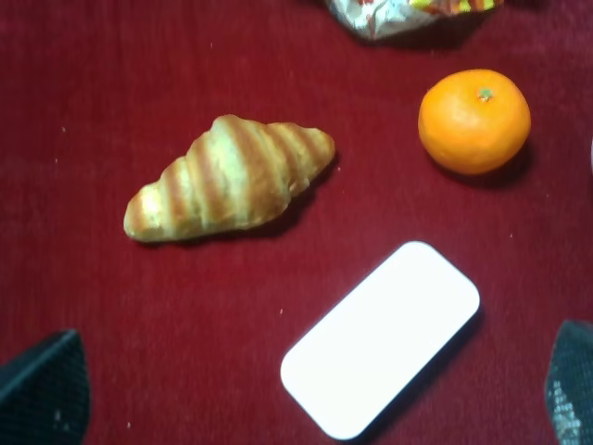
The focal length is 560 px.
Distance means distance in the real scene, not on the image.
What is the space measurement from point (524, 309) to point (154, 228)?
24.9 centimetres

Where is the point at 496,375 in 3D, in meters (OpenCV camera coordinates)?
(0.124, 0.097, 0.354)

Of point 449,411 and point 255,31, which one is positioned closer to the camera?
point 449,411

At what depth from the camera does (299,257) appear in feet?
1.268

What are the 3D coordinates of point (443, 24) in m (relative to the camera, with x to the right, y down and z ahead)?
(0.125, -0.166, 0.482)

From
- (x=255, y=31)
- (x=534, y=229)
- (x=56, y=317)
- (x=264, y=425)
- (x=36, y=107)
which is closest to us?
(x=264, y=425)

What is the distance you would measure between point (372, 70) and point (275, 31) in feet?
0.293

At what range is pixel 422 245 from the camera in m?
0.365

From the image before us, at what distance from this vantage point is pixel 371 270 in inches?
15.06

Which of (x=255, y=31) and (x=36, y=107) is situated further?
(x=255, y=31)

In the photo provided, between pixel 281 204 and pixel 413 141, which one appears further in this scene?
pixel 413 141

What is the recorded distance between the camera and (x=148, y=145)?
42.6 cm

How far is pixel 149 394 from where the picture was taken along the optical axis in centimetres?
34.7

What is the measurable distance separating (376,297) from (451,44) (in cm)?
24.5

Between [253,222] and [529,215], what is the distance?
7.73 inches

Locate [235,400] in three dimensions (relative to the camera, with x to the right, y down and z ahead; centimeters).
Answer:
(-3.7, 11.0, 34.6)

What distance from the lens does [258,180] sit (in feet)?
1.197

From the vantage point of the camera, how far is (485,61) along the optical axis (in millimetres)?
465

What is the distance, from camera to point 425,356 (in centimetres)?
32.9

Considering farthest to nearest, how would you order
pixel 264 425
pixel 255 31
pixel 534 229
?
pixel 255 31 > pixel 534 229 > pixel 264 425

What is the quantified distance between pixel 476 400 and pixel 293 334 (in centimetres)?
11.9

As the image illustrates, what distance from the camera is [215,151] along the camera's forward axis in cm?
36.9

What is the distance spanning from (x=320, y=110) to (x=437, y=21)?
0.452 ft
